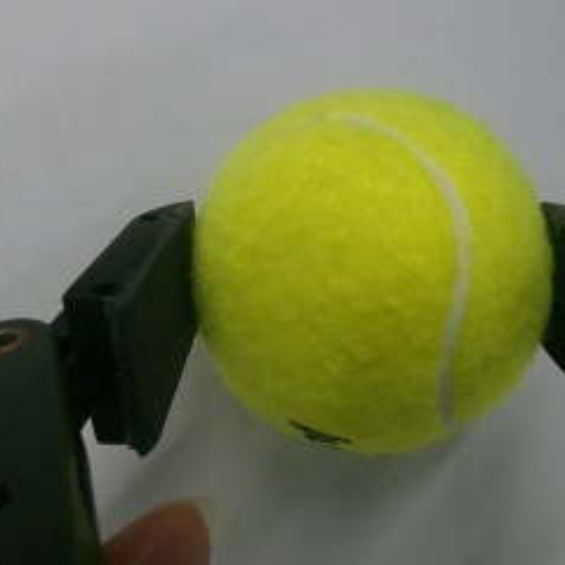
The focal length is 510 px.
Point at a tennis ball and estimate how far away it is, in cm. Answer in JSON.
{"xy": [370, 248], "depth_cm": 7.5}
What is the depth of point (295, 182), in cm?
8.1
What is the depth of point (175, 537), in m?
0.100
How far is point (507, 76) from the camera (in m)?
0.169
